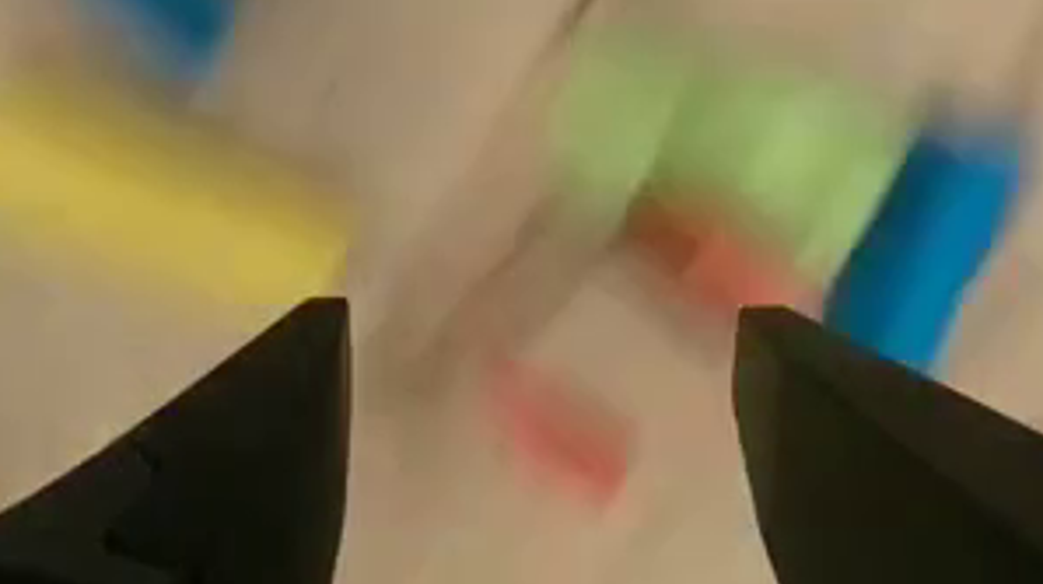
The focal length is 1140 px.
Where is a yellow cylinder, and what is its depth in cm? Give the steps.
Location: (141, 194)
Endpoints: (124, 285), (181, 115)
Size in the image = sqrt((181 - 124)^2 + (285 - 115)^2) = 179 px
Real size ≈ 3.4 cm
Distance from the camera = focal length * real size / size in the image = 1140 * 3.4 / 179 = 21.7 cm
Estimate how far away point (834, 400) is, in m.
0.084
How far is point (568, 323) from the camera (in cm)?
21.8
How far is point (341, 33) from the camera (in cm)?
21.6
